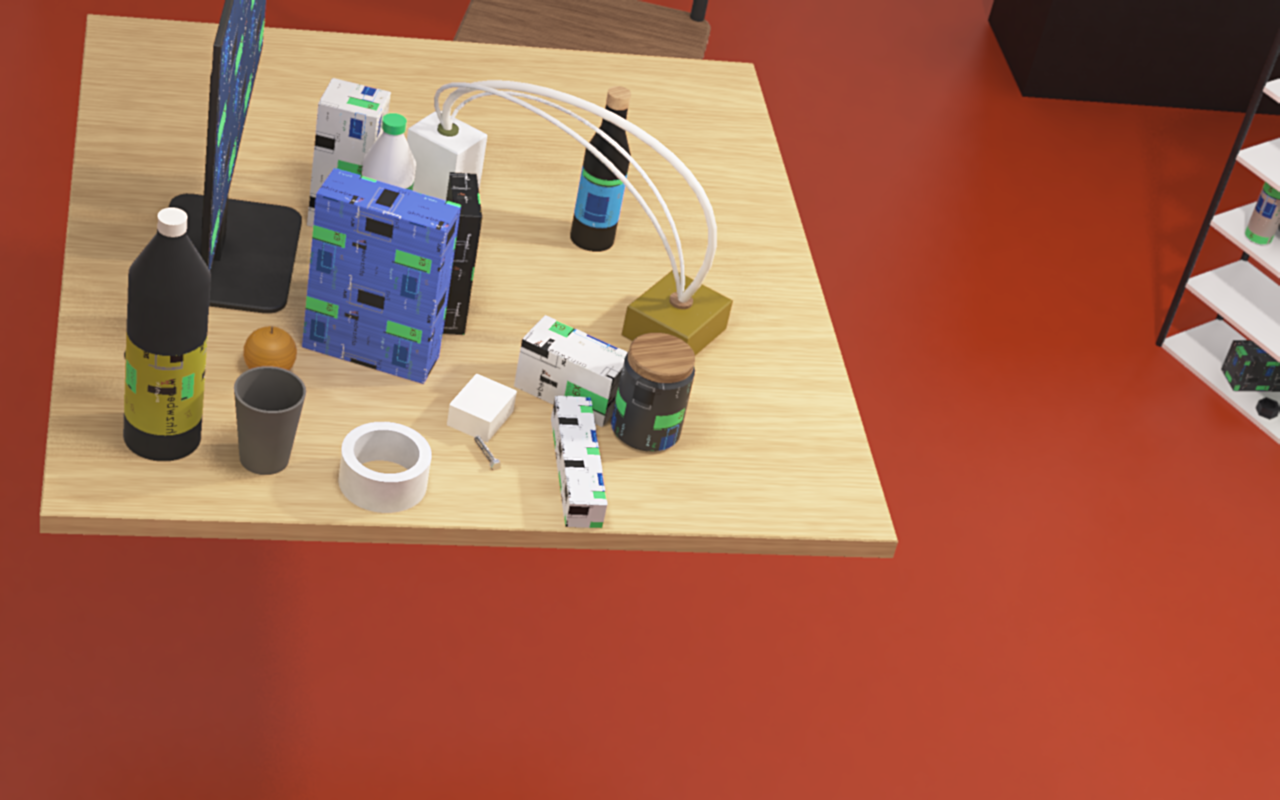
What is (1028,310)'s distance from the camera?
4.609 metres

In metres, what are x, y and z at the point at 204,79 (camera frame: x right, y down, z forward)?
(-0.605, -0.445, 3.227)

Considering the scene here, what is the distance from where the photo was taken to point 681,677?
12.089ft

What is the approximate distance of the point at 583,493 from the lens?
8.680 ft

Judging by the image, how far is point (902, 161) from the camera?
16.245 feet

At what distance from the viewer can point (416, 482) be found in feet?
8.578

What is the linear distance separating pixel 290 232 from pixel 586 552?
107.0 centimetres

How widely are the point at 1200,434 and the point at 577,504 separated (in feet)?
6.867

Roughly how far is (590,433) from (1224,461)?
1.984 metres

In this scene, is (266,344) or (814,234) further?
(814,234)

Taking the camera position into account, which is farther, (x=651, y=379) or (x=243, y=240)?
(x=243, y=240)

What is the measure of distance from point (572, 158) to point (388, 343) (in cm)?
56.2

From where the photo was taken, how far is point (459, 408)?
273.2cm

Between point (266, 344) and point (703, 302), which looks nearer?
point (266, 344)

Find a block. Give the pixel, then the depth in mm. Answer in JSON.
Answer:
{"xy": [481, 408], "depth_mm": 2738}

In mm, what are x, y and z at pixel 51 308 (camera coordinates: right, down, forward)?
(-1043, -162, 4119)

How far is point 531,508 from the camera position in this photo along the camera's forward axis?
105.06 inches

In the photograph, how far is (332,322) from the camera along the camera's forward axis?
2783 millimetres
